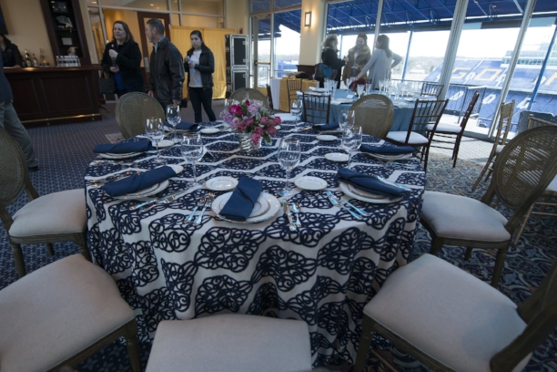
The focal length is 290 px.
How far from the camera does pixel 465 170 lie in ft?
12.8

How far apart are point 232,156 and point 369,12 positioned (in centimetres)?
711

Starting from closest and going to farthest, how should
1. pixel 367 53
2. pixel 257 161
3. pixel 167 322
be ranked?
1. pixel 167 322
2. pixel 257 161
3. pixel 367 53

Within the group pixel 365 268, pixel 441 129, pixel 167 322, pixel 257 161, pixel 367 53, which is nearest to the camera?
pixel 167 322

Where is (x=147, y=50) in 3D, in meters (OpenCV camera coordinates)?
(-4.03, -4.14, 8.57)

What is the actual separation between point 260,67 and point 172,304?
981cm

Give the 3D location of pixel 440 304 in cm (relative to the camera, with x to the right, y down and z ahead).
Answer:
(58, 43, 108)

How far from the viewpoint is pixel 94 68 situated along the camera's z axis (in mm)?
5611

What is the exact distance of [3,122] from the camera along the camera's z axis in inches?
116

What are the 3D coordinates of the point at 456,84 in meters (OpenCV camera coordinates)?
(3.48, -2.01, 5.95)

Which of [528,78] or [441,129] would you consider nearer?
[441,129]

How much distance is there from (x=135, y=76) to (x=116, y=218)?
3895 millimetres

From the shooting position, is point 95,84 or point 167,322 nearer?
point 167,322

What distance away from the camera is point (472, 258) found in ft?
7.24

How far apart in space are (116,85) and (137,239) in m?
4.58

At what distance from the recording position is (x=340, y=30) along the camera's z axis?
25.1 feet

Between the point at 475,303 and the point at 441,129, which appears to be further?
the point at 441,129

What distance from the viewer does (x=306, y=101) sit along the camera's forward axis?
4.01 metres

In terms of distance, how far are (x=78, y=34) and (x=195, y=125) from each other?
6793mm

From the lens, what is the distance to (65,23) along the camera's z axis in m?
6.43

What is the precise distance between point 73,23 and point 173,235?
8.19 metres

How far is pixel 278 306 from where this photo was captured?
115 cm

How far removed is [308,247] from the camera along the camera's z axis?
3.17ft
